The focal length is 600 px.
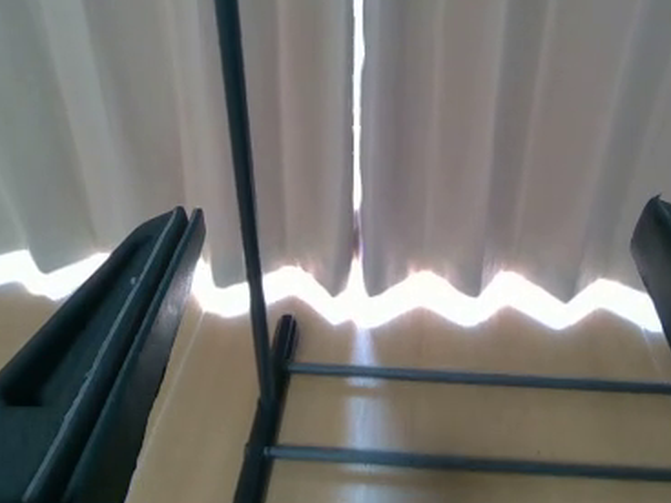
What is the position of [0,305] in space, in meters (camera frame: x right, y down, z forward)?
(-0.619, 0.099, 1.125)

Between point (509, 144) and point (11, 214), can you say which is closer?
point (509, 144)

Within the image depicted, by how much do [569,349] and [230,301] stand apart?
24.09 inches

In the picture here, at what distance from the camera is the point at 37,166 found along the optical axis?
1.061 m

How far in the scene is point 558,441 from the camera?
859mm

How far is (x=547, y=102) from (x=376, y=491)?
2.027 feet

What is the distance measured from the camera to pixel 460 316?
1.072 metres

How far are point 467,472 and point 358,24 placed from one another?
0.654 meters

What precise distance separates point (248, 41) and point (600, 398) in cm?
77.4

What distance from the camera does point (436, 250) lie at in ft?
3.470

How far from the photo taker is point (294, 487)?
82.2 centimetres

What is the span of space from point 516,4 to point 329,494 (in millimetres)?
713

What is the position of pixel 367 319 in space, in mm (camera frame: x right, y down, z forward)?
(58, 122, 1075)

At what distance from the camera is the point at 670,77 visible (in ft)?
2.718

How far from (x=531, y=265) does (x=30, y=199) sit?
0.914 metres

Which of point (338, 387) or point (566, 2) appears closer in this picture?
point (566, 2)

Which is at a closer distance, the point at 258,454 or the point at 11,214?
the point at 258,454

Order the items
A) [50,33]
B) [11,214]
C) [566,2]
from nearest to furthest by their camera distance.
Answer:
1. [566,2]
2. [50,33]
3. [11,214]

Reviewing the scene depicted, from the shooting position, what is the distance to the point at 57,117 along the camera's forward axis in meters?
1.015

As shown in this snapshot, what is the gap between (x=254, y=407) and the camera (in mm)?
919

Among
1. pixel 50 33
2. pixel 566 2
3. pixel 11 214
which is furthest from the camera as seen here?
pixel 11 214

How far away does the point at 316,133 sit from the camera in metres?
0.952

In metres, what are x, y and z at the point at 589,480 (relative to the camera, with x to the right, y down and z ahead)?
(0.359, 0.323, 0.812)
